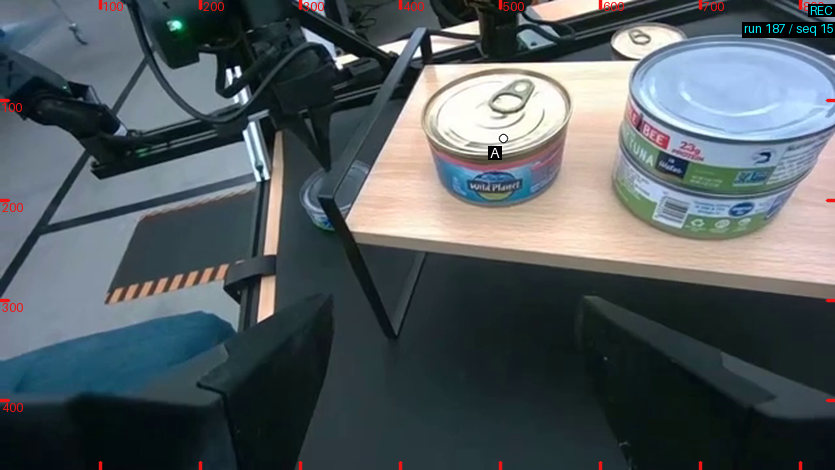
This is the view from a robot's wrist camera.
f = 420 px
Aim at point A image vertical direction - Up.
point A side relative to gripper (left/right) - Right.
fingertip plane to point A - 13.9 centimeters.
